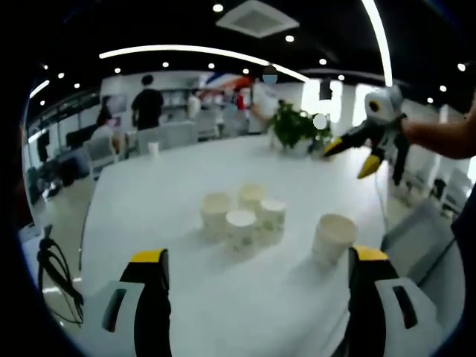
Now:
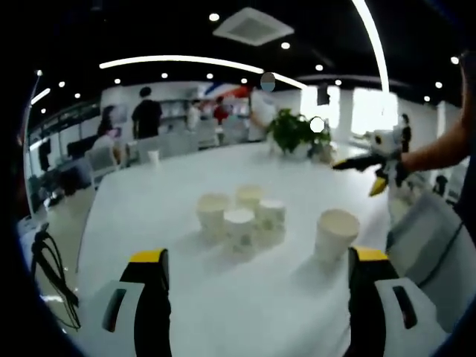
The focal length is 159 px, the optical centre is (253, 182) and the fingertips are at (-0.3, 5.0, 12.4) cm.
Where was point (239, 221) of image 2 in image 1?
[241, 224]
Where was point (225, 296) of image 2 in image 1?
[226, 294]
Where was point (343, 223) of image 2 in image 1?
[341, 230]
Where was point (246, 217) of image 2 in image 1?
[248, 220]
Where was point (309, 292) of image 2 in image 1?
[305, 292]
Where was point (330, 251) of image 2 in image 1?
[327, 255]
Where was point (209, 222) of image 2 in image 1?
[211, 221]
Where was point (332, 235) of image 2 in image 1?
[330, 242]
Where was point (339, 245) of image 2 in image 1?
[336, 251]
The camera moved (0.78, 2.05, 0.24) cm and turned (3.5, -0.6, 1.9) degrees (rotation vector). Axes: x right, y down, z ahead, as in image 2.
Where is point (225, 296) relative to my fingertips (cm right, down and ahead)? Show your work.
In image 1: (226, 294)
Lens distortion: too large to triangulate
Depth ~ 19.0 cm
Right of the camera ~ -4.2 cm
Down from the camera ~ 16.9 cm
From the fingertips = (right, down, depth) - fingertips = (-4.2, 16.9, 19.0) - (-0.3, 5.0, 12.4) = (-3.9, 11.9, 6.6) cm
Between the fingers? no
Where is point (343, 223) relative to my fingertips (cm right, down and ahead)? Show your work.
In image 1: (341, 230)
Lens distortion: noticeable, but triangulation still works here
Without the rotation = (341, 230) rotated by (-3.5, 0.6, -1.9) degrees = (347, 238)
Shift in y = 238 - 223 = 15 px
Pixels from centre = 238 - 182 = 56 px
Depth = (focal length * move down - pixels from centre * move ahead) / shift = (159 * 2.05 - 56 * 0.24) / 15 = (325.95 - 13.44) / 15 = 312.51 / 15 = 20.8 cm
Right of the camera ~ 13.7 cm
Down from the camera ~ 6.2 cm
From the fingertips = (right, down, depth) - fingertips = (13.7, 6.2, 20.8) - (-0.3, 5.0, 12.4) = (14.0, 1.2, 8.4) cm
Between the fingers? no
